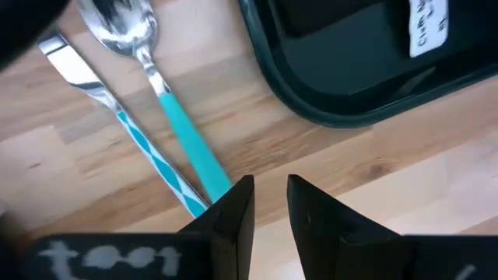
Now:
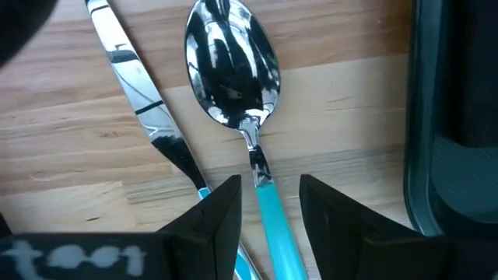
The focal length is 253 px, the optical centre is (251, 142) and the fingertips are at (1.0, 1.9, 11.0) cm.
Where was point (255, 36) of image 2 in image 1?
out of view
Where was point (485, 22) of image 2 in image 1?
out of view
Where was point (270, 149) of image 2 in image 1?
[164, 69]
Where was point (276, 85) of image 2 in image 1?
[152, 15]
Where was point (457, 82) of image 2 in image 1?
out of view
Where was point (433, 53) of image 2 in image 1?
out of view
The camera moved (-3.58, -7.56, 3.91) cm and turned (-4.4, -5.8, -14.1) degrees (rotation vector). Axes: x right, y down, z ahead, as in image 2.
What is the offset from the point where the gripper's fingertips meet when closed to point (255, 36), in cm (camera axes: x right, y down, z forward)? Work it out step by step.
Match in image 1: out of view, so can't triangulate
Estimated depth ≈ 10.7 cm
Right of the camera = (x − centre x) × depth / focal length = (255 − 251) × 10.7 / 253 = 0.2 cm
Down from the camera = (y − centre y) × depth / focal length = (36 − 142) × 10.7 / 253 = -4.5 cm
From the fingertips = (right, down, depth) − fingertips = (0.2, -4.5, 10.7) − (1.0, 1.9, 11.0) = (-0.8, -6.4, -0.3) cm
Between the fingers? no
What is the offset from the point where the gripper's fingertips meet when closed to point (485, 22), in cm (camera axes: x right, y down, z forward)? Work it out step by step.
Match in image 1: out of view, so can't triangulate
Estimated depth ≈ 9.9 cm
Right of the camera ≈ 9.3 cm
Down from the camera ≈ -4.8 cm
From the fingertips = (right, down, depth) − fingertips = (9.3, -4.8, 9.9) − (1.0, 1.9, 11.0) = (8.3, -6.7, -1.1) cm
Between the fingers? no
